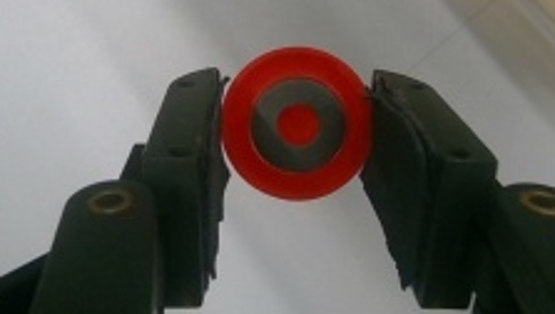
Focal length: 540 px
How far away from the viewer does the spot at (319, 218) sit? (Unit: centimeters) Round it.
roughly 26 cm

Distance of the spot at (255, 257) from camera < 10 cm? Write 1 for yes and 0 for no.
0

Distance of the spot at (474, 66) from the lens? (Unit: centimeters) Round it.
roughly 27 cm

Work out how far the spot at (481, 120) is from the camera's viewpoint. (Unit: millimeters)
roughly 269 mm

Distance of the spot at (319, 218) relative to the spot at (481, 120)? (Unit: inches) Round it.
roughly 4 in

